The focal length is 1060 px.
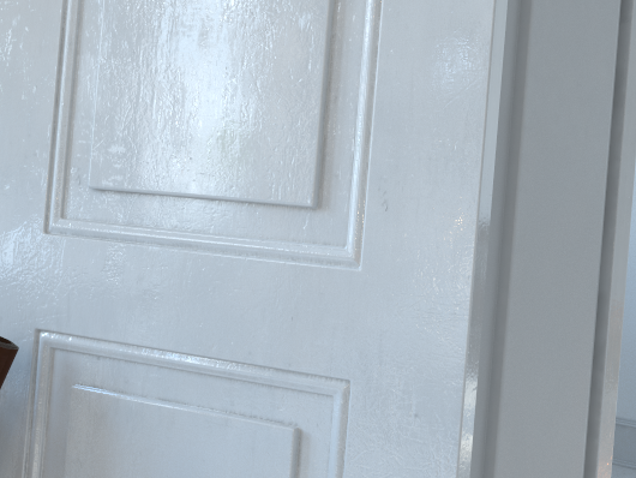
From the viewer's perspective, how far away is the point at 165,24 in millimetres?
1194

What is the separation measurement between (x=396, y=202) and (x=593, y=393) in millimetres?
417

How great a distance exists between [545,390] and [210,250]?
15.5 inches

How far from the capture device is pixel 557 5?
110 centimetres

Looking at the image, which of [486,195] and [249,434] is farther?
[249,434]

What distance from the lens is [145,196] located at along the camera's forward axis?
1214 mm

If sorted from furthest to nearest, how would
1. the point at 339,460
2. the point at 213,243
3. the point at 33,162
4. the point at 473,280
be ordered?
the point at 33,162 > the point at 213,243 > the point at 339,460 > the point at 473,280

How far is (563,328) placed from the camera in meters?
1.17

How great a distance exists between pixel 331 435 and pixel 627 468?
3276 mm

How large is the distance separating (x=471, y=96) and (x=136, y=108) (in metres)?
0.41

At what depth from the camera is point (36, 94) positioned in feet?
4.23

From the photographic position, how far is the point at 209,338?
3.80ft

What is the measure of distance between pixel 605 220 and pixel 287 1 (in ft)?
1.56

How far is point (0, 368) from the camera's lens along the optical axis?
123cm

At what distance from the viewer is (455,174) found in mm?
1015

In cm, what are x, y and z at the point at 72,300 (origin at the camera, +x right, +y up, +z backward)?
(-28, -7, -126)

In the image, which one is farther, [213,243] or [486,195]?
[213,243]

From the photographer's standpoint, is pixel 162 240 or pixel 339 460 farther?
pixel 162 240

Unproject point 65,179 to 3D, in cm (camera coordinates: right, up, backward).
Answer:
(-29, 7, -127)

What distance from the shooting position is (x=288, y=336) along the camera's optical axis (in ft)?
3.64

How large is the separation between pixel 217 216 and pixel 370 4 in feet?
0.93

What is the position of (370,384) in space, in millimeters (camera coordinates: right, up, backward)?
(52, -144, -1061)

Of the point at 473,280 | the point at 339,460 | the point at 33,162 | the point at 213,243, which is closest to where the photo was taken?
the point at 473,280
